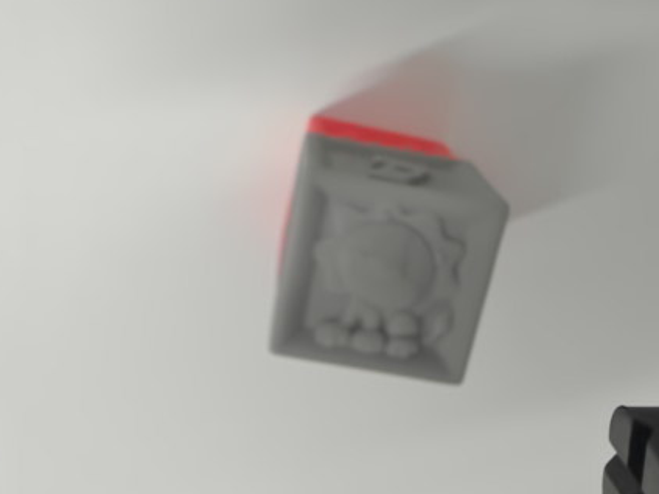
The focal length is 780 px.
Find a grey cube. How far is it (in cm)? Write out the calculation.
Location: (395, 232)
Endpoints: (286, 242), (490, 279)
Span in pixels = √((490 − 286)² + (279 − 242)²) = 207 px
Actual span ≈ 5.6 cm
Distance from the camera = focal length × actual span ÷ span in pixels = 780 × 5.6 ÷ 207 = 21.1 cm
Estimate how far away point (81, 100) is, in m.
0.303
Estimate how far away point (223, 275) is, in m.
0.323
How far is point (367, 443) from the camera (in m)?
0.346
